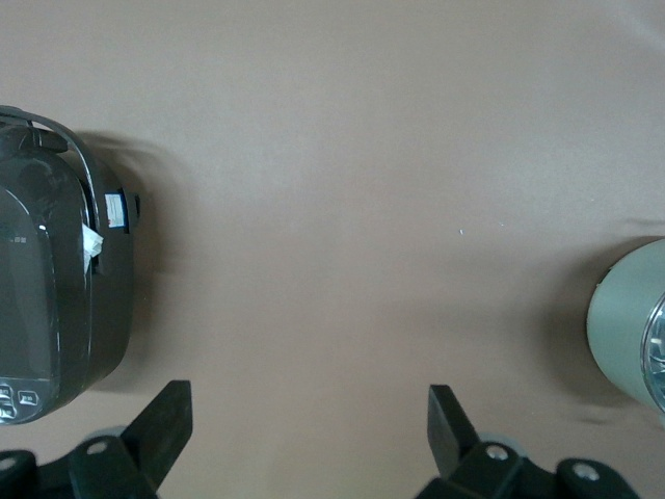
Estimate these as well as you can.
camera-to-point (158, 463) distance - 12.7 cm
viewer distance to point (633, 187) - 58.7 cm
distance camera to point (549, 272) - 60.6 cm
